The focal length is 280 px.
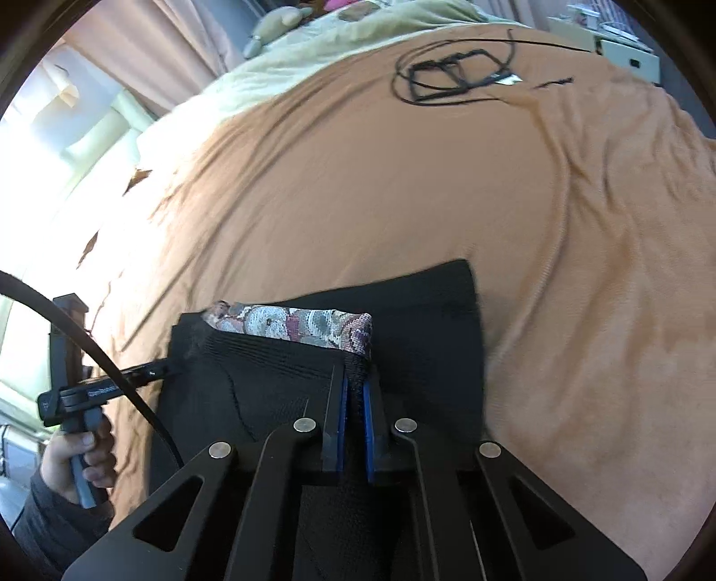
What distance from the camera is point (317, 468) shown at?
6.8 cm

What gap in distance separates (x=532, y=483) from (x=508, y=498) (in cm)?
1.0

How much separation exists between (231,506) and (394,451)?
0.048m

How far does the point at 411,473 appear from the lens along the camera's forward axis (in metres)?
0.066

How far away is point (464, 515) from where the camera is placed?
1.82 inches

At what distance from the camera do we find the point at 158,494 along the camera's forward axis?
1.83 inches

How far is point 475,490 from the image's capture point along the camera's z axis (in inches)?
2.39

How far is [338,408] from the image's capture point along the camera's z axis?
92mm

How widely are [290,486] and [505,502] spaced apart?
5.2 centimetres

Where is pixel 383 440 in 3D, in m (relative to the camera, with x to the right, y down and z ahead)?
(0.008, 0.040, 0.078)

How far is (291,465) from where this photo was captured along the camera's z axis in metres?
0.065

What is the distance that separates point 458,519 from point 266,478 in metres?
0.045

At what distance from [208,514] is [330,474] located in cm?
3.4

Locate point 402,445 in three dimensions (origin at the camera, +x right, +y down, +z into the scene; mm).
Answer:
(14, 41, 76)

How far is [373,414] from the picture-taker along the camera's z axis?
0.089 meters

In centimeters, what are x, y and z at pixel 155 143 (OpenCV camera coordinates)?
(-91.4, -73.5, 89.4)

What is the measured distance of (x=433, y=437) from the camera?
7.6 cm
